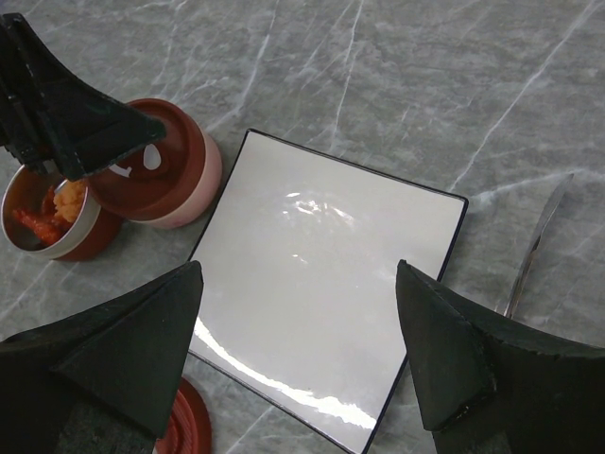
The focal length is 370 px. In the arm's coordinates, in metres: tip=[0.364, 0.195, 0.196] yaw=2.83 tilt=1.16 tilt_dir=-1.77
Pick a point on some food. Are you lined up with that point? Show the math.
Food: pixel (49, 224)
Spot straight below the gripper: (361, 301)
Error right in the picture ≈ -0.305 m
Error up in the picture ≈ 0.078 m
Picture right, in the arm's axes = (cos(yaw), sin(yaw)) = (cos(2.83), sin(2.83)) = (-0.952, 0.307)
Picture up, in the arm's axes = (-sin(yaw), cos(yaw)) = (-0.307, -0.952)
Move = error right * picture right + error up * picture up = -0.305 * (-0.952, 0.307) + 0.078 * (-0.307, -0.952) = (0.266, -0.168) m
Goal = tip + move = (0.364, 0.195) + (0.266, -0.168) = (0.630, 0.027) m
Length of the move = sqrt(0.266^2 + (-0.168)^2) = 0.315 m
Lined up (within 0.02 m)? 0.315 >= 0.02, so no
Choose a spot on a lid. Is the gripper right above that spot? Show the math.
Lid: pixel (147, 184)
Spot straight below the gripper: (361, 301)
Error right in the picture ≈ -0.179 m
Error up in the picture ≈ 0.102 m
Picture right, in the arm's axes = (cos(yaw), sin(yaw)) = (cos(2.83), sin(2.83)) = (-0.952, 0.307)
Picture up, in the arm's axes = (-sin(yaw), cos(yaw)) = (-0.307, -0.952)
Move = error right * picture right + error up * picture up = -0.179 * (-0.952, 0.307) + 0.102 * (-0.307, -0.952) = (0.139, -0.152) m
Goal = tip + move = (0.364, 0.195) + (0.139, -0.152) = (0.503, 0.043) m
Length of the move = sqrt(0.139^2 + (-0.152)^2) = 0.206 m
Lined up (within 0.02 m)? 0.206 >= 0.02, so no
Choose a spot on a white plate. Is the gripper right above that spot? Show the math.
White plate: pixel (307, 235)
Spot straight below the gripper: (361, 301)
Error right in the picture ≈ -0.045 m
Error up in the picture ≈ 0.058 m
Picture right, in the arm's axes = (cos(yaw), sin(yaw)) = (cos(2.83), sin(2.83)) = (-0.952, 0.307)
Picture up, in the arm's axes = (-sin(yaw), cos(yaw)) = (-0.307, -0.952)
Move = error right * picture right + error up * picture up = -0.045 * (-0.952, 0.307) + 0.058 * (-0.307, -0.952) = (0.025, -0.069) m
Goal = tip + move = (0.364, 0.195) + (0.025, -0.069) = (0.389, 0.126) m
Length of the move = sqrt(0.025^2 + (-0.069)^2) = 0.073 m
Lined up (within 0.02 m)? 0.073 >= 0.02, so no
